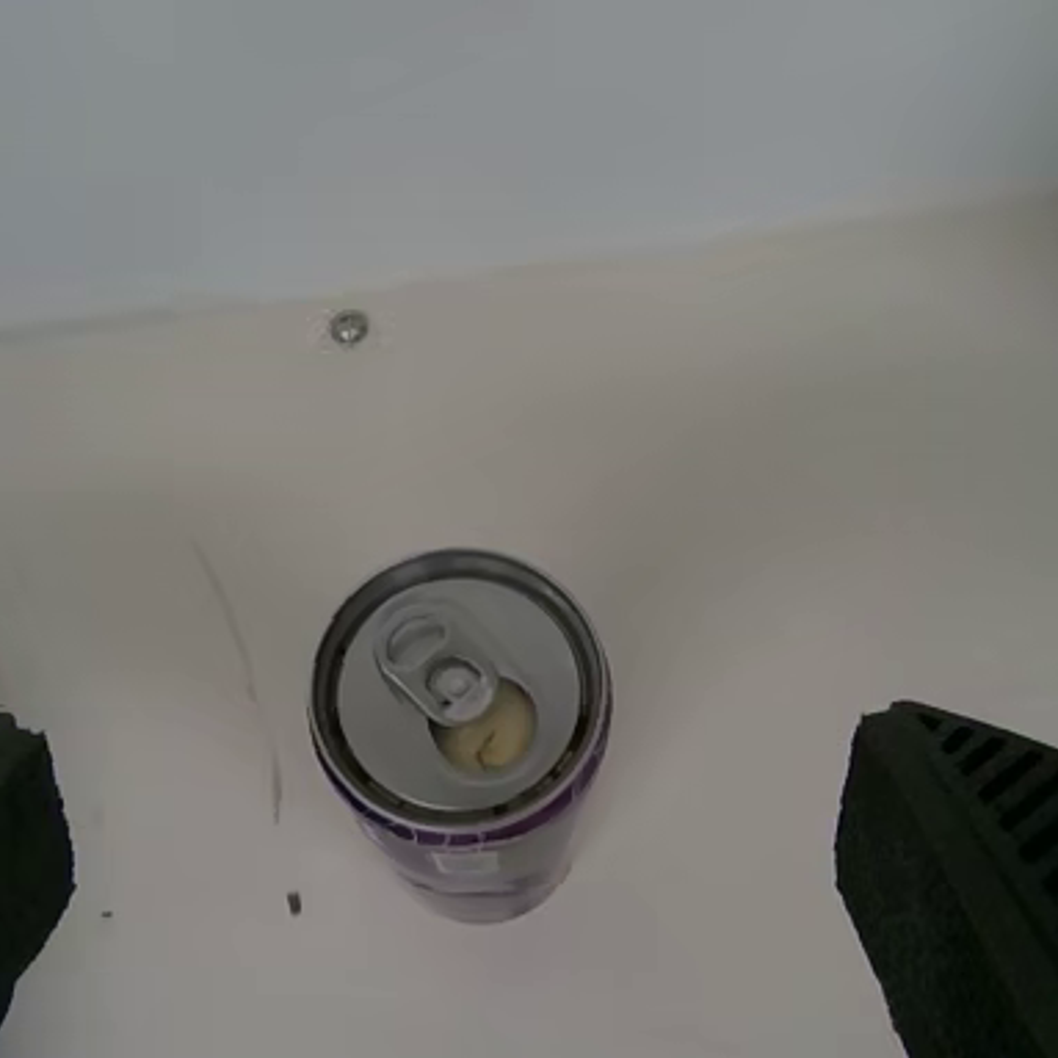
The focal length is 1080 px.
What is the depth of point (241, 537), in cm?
36.6
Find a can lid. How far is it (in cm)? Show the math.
Pixel: (457, 691)
Edge pixels: (335, 694), (581, 694)
Size in pixels = 581 − 335 = 246 px
True size ≈ 4.5 cm
Distance = focal length × true size / size in pixels = 1080 × 4.5 / 246 = 19.8 cm
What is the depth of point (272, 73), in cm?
30.9
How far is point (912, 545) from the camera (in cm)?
37.3
